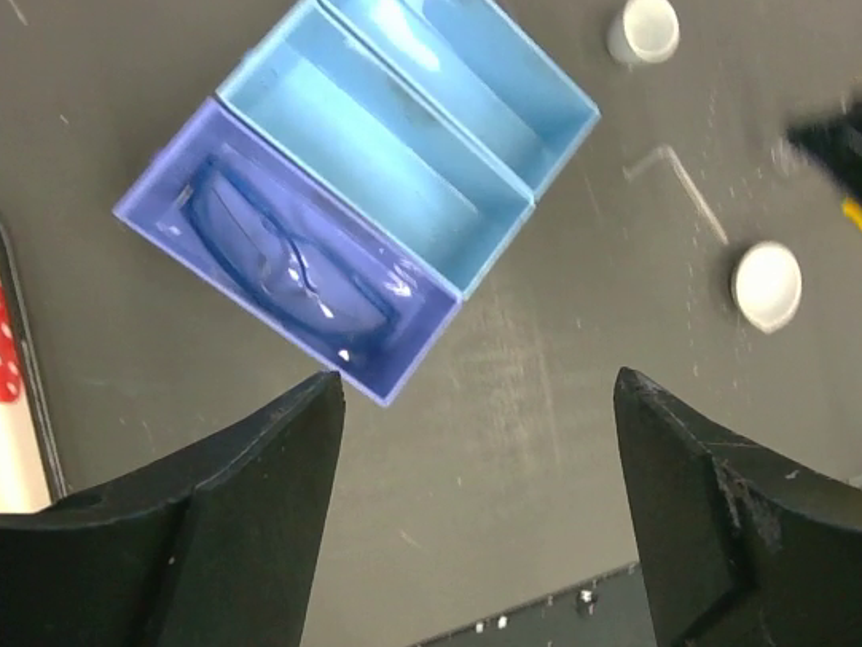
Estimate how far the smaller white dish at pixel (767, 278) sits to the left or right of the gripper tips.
Right: 23.4 centimetres
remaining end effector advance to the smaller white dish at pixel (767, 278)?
25.9 centimetres
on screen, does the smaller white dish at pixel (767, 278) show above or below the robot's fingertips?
Above
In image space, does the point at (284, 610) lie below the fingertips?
Yes
